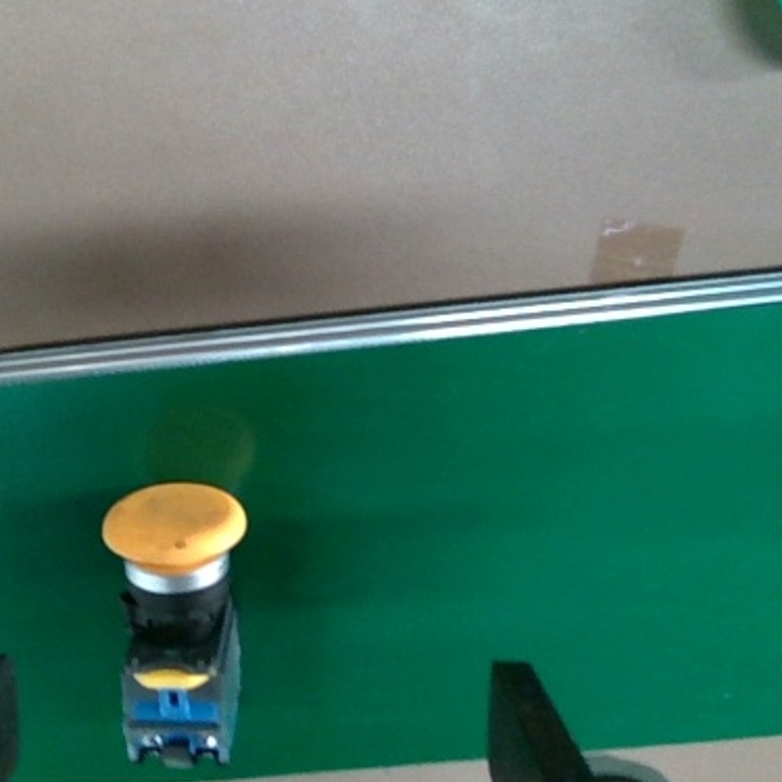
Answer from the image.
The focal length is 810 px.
State which side of the image the yellow button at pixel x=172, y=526 should be moved toward to align with the gripper.
right
Would 4 cm of travel straight ahead put the fingertips short of the yellow button? (yes/no)
yes
